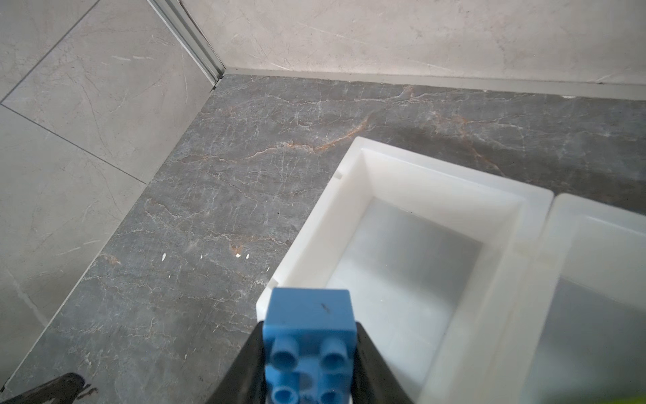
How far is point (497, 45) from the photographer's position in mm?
236

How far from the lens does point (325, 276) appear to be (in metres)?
0.206

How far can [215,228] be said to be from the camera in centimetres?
30.6

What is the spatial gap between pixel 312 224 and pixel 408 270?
0.098m

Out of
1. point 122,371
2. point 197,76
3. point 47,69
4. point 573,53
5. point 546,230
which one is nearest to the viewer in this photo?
point 546,230

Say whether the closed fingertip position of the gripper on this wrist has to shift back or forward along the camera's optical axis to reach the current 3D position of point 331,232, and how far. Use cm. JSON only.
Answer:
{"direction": "forward", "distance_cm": 8.9}

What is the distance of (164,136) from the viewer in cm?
49.1

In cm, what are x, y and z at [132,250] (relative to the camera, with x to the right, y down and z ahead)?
(-27.5, 7.2, 35.3)

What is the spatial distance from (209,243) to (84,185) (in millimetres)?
306

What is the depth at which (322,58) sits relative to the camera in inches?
14.10

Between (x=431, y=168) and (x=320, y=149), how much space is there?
0.165 meters

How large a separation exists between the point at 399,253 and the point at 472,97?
0.182m

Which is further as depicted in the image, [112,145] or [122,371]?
[112,145]

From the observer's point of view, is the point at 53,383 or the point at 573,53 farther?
the point at 573,53

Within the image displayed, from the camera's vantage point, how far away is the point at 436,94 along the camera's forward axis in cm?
26.1

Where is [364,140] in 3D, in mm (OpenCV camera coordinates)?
(43, -44, 175)

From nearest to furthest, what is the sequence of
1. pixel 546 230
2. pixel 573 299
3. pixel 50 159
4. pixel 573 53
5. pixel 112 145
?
1. pixel 546 230
2. pixel 573 299
3. pixel 573 53
4. pixel 50 159
5. pixel 112 145

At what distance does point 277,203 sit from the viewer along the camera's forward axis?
11.18 inches

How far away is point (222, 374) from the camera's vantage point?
22.4cm

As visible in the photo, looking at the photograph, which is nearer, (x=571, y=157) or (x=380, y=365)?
(x=380, y=365)

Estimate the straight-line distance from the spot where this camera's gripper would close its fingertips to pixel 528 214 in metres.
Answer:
0.126

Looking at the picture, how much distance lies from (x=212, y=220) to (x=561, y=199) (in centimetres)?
33.0

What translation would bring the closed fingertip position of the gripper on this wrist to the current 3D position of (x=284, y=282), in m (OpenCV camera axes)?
(-0.016, 0.002, 0.061)

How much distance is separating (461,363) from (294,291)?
8.8 cm

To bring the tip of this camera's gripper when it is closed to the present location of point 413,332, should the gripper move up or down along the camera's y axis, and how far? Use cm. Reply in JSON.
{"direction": "down", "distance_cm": 4.5}

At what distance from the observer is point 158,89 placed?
456mm

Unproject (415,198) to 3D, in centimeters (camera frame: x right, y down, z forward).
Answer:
(8.9, -0.2, 18.8)
